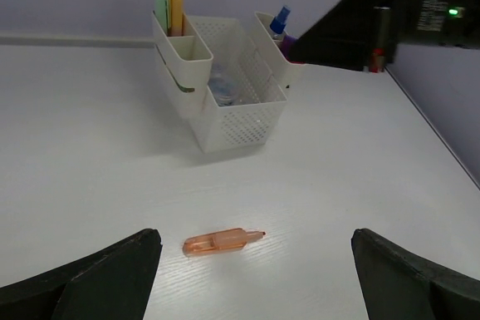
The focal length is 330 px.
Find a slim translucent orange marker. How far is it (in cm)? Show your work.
Pixel: (222, 242)
Opposite edges: (182, 249), (265, 232)
Apparent size = sqrt((265 - 182)^2 + (249 - 232)^2) = 85 px
Actual size ≈ 11.8 cm
Depth = focal length * actual size / apparent size = 330 * 11.8 / 85 = 45.8 cm
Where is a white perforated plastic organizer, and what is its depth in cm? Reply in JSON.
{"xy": [237, 128], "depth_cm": 48.8}
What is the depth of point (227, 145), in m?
0.52
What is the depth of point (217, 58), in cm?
58.4
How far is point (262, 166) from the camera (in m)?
0.54
